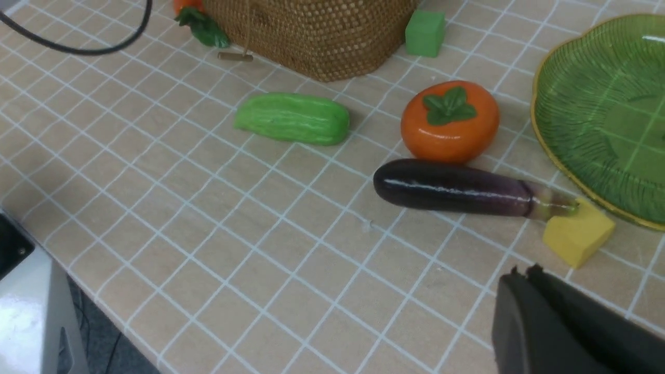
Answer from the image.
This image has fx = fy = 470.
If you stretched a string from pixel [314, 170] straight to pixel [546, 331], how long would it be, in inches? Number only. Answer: 15.6
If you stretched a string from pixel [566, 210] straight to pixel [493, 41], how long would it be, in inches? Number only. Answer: 9.9
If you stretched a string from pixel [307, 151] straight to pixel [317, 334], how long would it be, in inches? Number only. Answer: 7.6
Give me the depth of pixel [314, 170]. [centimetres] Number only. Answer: 47.3
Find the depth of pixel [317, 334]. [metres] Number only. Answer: 0.381
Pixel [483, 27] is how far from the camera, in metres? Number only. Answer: 0.547
